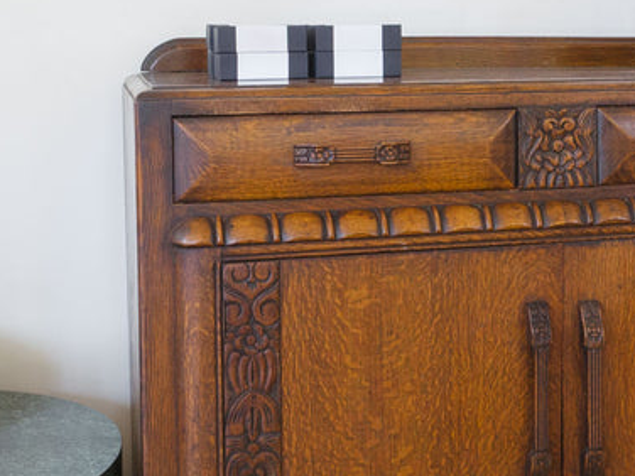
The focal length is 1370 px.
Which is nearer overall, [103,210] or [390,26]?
[390,26]

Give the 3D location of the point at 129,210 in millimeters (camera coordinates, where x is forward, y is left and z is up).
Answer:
(2317, 307, 46)

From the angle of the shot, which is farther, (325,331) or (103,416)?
(103,416)

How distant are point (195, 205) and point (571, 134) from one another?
534 mm

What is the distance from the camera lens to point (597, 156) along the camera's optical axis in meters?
1.93

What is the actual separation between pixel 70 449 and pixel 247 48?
25.3 inches

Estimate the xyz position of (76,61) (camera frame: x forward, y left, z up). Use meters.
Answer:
(2.37, 0.40, 0.30)

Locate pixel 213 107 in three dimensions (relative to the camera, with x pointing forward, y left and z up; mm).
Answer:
(1798, 132, 169)

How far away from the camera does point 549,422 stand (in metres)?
1.95

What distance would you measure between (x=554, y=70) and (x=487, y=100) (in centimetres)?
52

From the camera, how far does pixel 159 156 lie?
1.80 meters

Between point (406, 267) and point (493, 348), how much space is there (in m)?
0.18

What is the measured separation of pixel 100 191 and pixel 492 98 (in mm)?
823

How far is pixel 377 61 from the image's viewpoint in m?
2.06

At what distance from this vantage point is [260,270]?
1841 millimetres

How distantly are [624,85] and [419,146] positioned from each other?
1.02ft

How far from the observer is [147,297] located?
1.83 m

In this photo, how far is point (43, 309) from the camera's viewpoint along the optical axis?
8.00 ft

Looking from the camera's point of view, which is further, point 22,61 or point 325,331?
point 22,61

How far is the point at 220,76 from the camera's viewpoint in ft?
6.54

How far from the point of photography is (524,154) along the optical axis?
1904 millimetres
